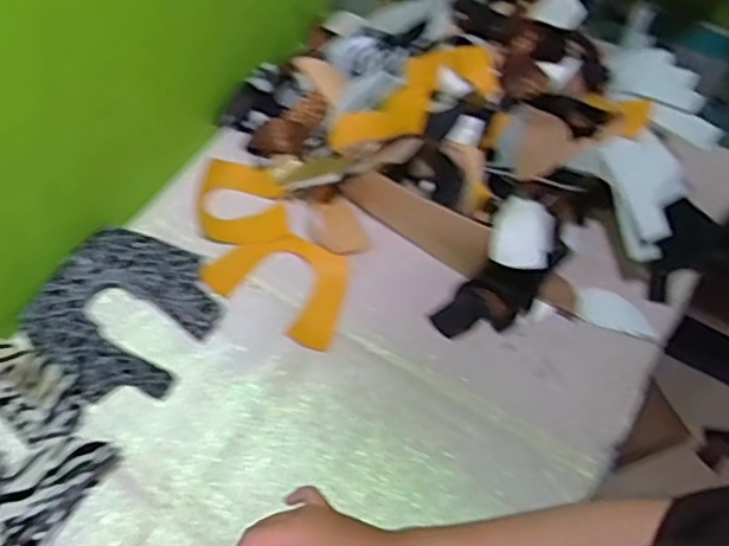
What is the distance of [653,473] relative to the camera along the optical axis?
1.486 meters

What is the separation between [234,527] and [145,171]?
438 millimetres

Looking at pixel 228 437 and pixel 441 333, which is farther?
pixel 441 333

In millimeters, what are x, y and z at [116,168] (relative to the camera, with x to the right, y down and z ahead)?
(-293, -124, 760)

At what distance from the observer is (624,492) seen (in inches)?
56.31

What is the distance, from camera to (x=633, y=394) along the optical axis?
75.5cm

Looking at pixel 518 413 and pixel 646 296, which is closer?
pixel 518 413

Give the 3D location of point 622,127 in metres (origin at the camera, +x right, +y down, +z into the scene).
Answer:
(0.286, -0.163, 0.786)

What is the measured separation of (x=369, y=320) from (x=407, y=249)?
0.113m

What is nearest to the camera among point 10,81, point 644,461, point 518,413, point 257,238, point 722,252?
point 10,81

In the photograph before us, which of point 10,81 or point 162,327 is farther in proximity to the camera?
point 162,327

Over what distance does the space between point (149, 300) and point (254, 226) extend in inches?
6.27

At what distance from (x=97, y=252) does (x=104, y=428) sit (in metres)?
0.207

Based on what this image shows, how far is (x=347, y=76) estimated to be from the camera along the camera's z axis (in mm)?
899

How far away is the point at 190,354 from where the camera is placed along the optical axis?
726 millimetres

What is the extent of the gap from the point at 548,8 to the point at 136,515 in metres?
0.741

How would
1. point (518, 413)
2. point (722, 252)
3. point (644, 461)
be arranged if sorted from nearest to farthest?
point (518, 413) < point (722, 252) < point (644, 461)

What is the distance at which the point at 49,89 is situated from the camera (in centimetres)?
61.1

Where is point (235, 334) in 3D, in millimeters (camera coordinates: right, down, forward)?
(-148, 70, 746)

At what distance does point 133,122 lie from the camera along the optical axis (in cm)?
74.5

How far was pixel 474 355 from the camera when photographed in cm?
76.4

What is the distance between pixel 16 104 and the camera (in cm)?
57.9

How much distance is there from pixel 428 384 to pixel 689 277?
1.155ft
